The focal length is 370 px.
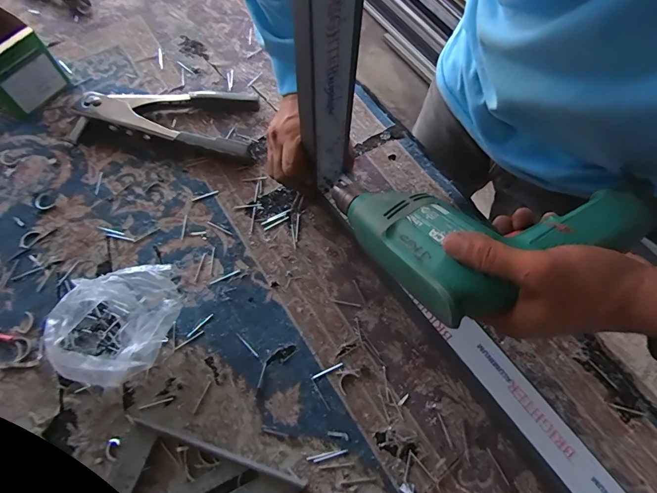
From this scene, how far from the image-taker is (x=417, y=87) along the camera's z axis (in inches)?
64.36

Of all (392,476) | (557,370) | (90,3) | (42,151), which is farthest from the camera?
(90,3)

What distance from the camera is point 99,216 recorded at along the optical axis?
1.536 ft

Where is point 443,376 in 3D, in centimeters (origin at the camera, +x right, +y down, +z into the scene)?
(12.4, 14.1, 40.2)

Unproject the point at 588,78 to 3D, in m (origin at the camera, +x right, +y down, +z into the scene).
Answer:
(0.180, -0.116, 0.257)

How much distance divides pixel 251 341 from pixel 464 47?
1.406 ft

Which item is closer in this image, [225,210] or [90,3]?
[225,210]

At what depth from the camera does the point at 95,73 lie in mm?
561

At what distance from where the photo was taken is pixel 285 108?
0.43 meters

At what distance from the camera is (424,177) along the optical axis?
1.632ft

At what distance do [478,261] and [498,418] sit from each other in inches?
8.78

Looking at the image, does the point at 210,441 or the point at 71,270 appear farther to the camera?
the point at 71,270

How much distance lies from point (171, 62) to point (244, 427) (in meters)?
0.53

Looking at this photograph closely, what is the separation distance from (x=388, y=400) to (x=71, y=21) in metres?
0.74

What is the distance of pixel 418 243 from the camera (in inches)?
11.83

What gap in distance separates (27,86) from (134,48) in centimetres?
16.0

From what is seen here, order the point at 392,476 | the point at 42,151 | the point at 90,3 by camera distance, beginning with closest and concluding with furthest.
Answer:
the point at 392,476 < the point at 42,151 < the point at 90,3

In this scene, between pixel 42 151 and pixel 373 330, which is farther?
pixel 42 151

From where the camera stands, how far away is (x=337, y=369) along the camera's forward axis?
40.3 centimetres

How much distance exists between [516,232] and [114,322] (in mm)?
414

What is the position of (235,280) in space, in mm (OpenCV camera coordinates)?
(-110, 40, 439)

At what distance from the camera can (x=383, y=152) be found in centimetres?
51.6

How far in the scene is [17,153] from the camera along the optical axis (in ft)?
1.64
